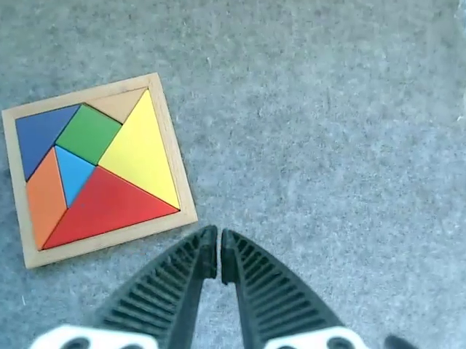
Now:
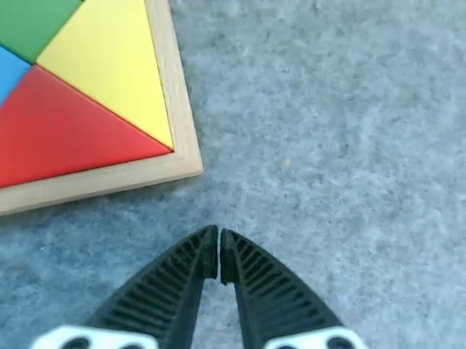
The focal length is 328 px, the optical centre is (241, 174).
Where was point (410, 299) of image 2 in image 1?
[321, 286]
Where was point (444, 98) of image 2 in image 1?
[337, 165]
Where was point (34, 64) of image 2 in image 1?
[97, 165]
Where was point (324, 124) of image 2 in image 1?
[267, 186]
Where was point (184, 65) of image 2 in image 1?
[182, 156]
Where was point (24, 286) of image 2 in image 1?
[98, 294]
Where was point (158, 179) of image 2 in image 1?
[172, 227]
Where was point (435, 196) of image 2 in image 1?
[334, 224]
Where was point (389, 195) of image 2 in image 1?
[307, 226]
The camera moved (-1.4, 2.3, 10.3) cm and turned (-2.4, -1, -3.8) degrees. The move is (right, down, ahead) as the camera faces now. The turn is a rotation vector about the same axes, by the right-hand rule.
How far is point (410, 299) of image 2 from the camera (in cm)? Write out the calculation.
Same point in image 1: (321, 286)
Lens distortion: small
Without the rotation = (321, 286) rotated by (2.4, 1, 3.8) degrees = (319, 276)
Parallax in x = 319 - 410 = -91 px
Pixels from centre = 319 - 241 = 78 px
Depth = (focal length × move right - pixels from centre × move ahead) / parallax = (328 × (-1.4) - 78 × 10.3) / (-91) = (-459.2 - 803.4) / (-91) = -1262.6 / (-91) = 13.9 cm
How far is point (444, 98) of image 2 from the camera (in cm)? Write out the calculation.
Same point in image 1: (337, 165)
Lens distortion: small
Without the rotation = (337, 165) rotated by (2.4, 1, 3.8) degrees = (344, 158)
Parallax in x = 344 - 444 = -100 px
Pixels from centre = 344 - 241 = 103 px
Depth = (focal length × move right - pixels from centre × move ahead) / parallax = (328 × (-1.4) - 103 × 10.3) / (-100) = (-459.2 - 1060.9) / (-100) = -1520.1 / (-100) = 15.2 cm
